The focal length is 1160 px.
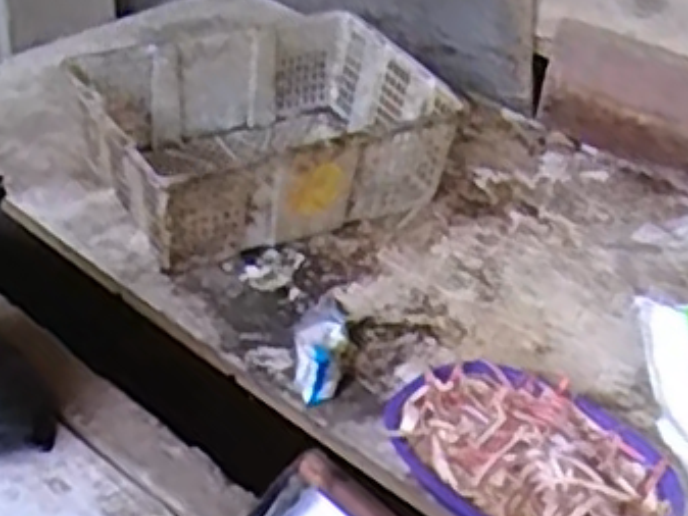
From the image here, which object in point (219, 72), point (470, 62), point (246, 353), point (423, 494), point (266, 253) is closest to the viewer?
point (423, 494)

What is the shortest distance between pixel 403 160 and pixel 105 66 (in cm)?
45.7

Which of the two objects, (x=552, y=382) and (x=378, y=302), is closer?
(x=552, y=382)

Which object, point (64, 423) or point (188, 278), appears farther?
point (188, 278)

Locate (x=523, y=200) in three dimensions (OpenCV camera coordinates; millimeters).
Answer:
(266, -85, 1733)

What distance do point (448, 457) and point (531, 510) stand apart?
0.11 m

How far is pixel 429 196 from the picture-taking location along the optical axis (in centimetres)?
168.4

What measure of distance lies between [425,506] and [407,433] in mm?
81

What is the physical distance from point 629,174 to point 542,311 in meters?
0.43

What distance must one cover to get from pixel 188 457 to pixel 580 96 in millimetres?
953

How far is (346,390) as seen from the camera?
1338 millimetres

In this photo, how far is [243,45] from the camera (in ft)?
5.73

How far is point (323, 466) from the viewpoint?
0.81 meters

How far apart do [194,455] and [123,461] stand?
7.9cm

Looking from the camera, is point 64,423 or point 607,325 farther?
point 607,325

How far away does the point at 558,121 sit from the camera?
1921 millimetres

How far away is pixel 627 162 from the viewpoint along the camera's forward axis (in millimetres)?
1852

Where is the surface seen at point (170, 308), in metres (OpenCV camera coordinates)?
(-0.218, 0.064, 1.446)

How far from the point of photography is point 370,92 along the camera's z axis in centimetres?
179.1

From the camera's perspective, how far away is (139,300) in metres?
1.46

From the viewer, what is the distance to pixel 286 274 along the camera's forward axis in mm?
1526

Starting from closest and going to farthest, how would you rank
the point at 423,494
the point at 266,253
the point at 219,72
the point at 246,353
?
the point at 423,494, the point at 246,353, the point at 266,253, the point at 219,72

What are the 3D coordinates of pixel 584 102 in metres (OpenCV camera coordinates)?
(0.385, -0.248, 1.880)
